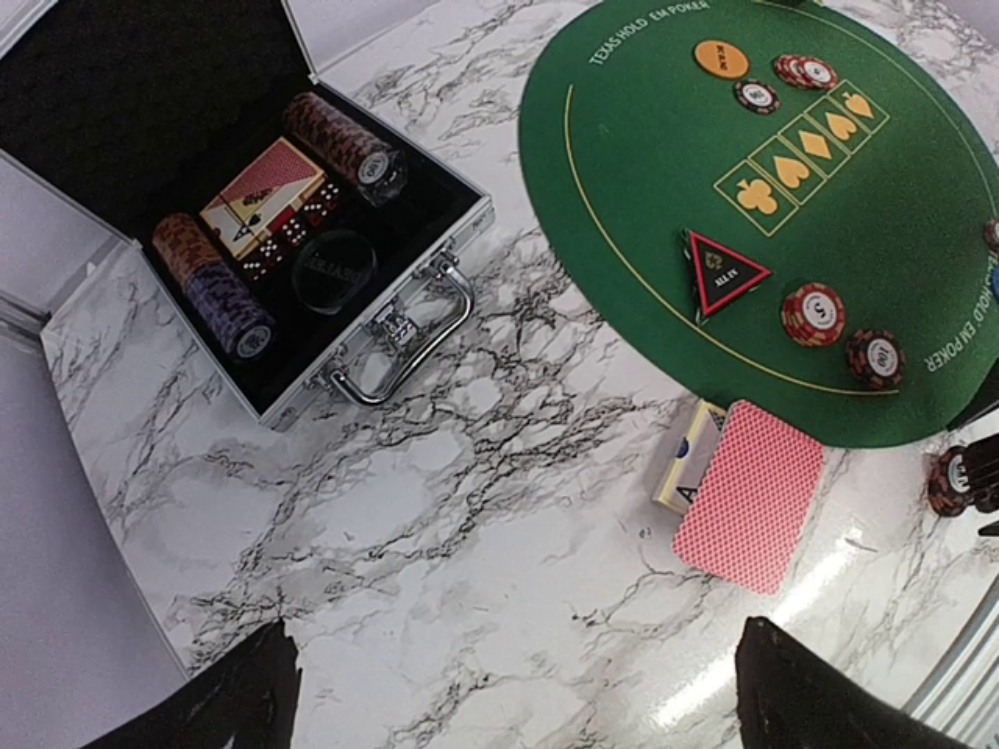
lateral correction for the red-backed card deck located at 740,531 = right
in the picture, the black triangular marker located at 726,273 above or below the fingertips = above
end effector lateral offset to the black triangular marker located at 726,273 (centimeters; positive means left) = -14.0
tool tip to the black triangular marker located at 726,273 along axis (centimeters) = 25.9
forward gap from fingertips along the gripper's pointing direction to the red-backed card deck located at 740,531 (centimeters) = 14.0
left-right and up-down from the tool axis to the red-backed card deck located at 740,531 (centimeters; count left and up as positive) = (-12.3, -9.2)
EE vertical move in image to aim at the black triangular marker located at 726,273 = up
